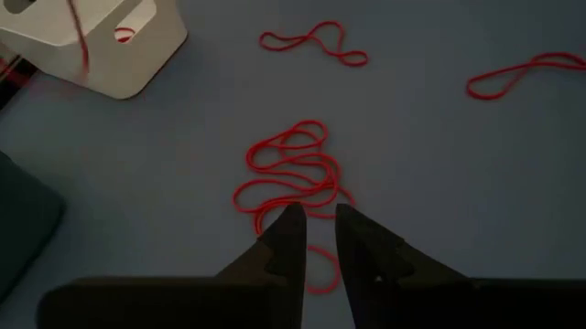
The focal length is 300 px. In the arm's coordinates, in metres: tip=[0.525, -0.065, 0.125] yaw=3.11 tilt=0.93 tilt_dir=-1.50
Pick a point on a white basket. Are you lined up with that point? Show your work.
White basket: pixel (120, 46)
Going straight down, the gripper lands at: (332, 282)
Error right in the picture ≈ -0.187 m
Error up in the picture ≈ 0.207 m
Picture right, in the arm's axes = (cos(yaw), sin(yaw)) = (cos(3.11), sin(3.11)) = (-1.000, 0.032)
Picture up, in the arm's axes = (-sin(yaw), cos(yaw)) = (-0.032, -1.000)
Move = error right × picture right + error up × picture up = -0.187 × (-1.000, 0.032) + 0.207 × (-0.032, -1.000) = (0.180, -0.213) m
Target = tip + move = (0.525, -0.065) + (0.180, -0.213) = (0.705, -0.278) m
Length of the move = √(0.180² + (-0.213)²) = 0.279 m
Lined up (within 0.02 m)? 0.279 ≥ 0.02, so no
